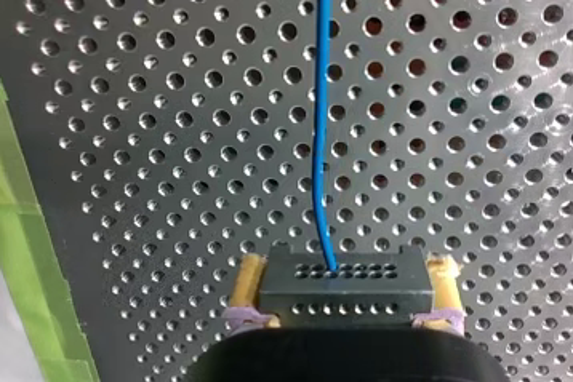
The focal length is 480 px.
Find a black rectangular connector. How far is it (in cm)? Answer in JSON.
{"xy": [344, 294], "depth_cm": 11.3}
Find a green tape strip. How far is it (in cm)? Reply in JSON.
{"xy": [32, 264], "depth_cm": 30.5}
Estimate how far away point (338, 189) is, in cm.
26.4
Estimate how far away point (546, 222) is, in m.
0.269
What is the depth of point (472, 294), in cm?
29.1
